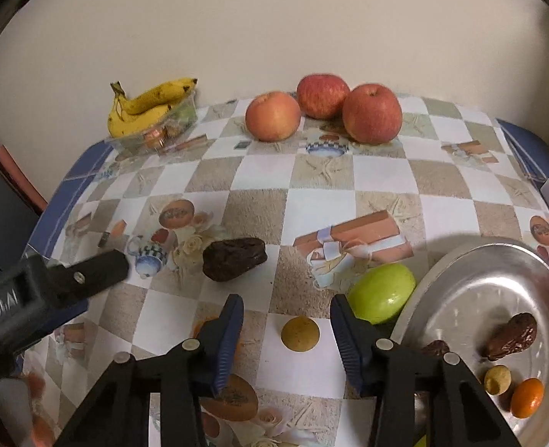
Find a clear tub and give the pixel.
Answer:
[170,128]

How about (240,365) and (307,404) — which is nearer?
(307,404)

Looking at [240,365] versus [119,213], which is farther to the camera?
[119,213]

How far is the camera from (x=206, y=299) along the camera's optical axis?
19.5cm

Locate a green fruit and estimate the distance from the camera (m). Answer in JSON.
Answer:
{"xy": [383, 292], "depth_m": 0.135}

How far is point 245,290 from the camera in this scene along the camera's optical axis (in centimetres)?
19.3

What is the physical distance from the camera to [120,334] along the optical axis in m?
0.187

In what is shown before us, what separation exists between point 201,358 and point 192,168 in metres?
0.276

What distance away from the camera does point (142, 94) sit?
0.338 meters

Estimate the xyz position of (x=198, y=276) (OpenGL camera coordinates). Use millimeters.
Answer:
(-72, -49, -210)

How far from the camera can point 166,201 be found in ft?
0.913

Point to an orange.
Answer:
(527, 396)

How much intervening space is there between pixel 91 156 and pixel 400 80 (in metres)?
0.754

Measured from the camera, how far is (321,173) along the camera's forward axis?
0.795ft

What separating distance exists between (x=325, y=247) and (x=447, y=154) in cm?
21.1

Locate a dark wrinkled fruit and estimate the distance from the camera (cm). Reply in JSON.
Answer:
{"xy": [233, 258], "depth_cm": 18.4}

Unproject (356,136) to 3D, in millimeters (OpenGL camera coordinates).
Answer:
(97, 105, -257)

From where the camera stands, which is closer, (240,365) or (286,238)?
(240,365)

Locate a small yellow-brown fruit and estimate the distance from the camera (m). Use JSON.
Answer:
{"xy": [299, 334], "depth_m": 0.145}

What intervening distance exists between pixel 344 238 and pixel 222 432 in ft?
0.631

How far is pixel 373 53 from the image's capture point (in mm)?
284

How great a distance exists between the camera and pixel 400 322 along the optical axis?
0.402 ft

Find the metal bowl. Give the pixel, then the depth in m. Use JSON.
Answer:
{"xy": [477, 252], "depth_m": 0.134}
